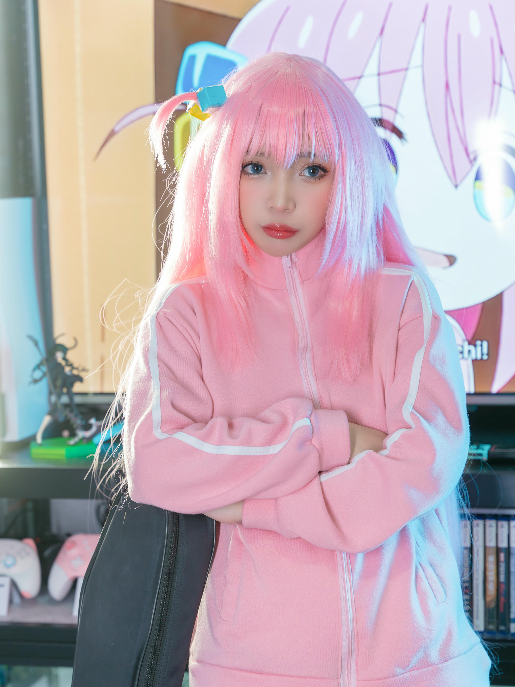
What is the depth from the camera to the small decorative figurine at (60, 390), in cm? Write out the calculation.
Opposite edges: (62, 343), (70, 445)
Physical span across the line of sight ≈ 17.0 cm
Apparent span = √((70 − 62)² + (445 − 343)²) = 102 px
Focal length ≈ 1660 px
Distance from the camera = focal length × physical span / apparent span = 1660 × 17.0 / 102 = 276.7 cm
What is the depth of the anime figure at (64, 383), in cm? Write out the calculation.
Opposite edges: (62, 343), (70, 444)
Physical span across the line of sight ≈ 16.9 cm
Apparent span = √((70 − 62)² + (444 − 343)²) = 101 px
Distance from the camera = focal length × physical span / apparent span = 1660 × 16.9 / 101 = 277.8 cm
